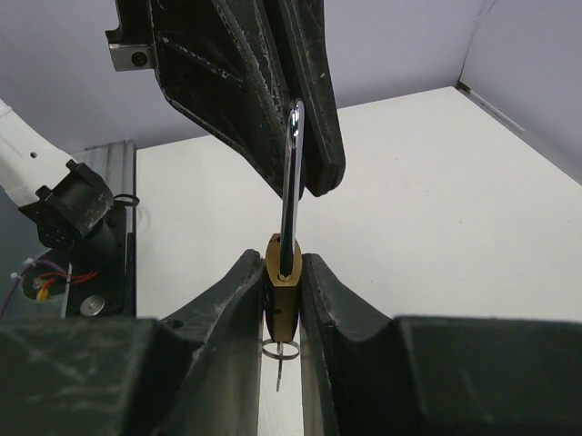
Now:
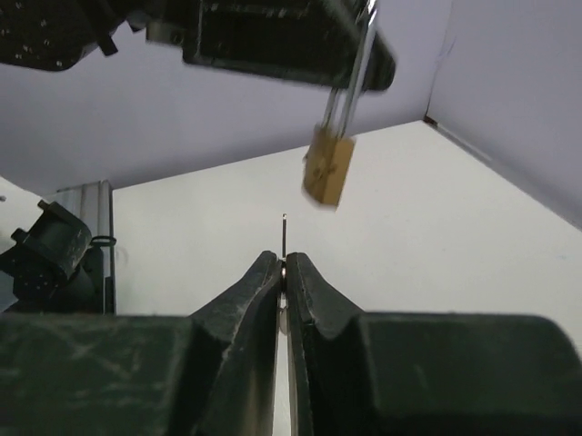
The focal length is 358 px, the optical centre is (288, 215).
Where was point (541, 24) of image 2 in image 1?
out of view
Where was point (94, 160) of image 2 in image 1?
[119, 120]
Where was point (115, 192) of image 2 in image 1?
[139, 152]
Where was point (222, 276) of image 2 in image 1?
[237, 238]
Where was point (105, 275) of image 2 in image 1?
[128, 231]
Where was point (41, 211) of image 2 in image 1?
[68, 170]
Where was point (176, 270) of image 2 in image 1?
[194, 230]
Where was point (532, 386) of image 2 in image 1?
on the gripper
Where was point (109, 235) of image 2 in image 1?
[132, 194]
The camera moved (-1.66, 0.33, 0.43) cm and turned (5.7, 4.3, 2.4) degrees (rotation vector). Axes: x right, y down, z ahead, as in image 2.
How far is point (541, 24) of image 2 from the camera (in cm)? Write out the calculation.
Match in image 1: out of view, so can't triangulate
Depth ~ 57.2 cm
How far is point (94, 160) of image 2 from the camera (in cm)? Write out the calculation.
Match in image 1: (119, 120)
Lens distortion: small
Without the rotation = (119, 120) rotated by (-5.7, -4.3, -2.4) degrees = (86, 162)
Disparity in x = 86 - 94 = -8 px, too small to triangulate
Depth ~ 65.6 cm
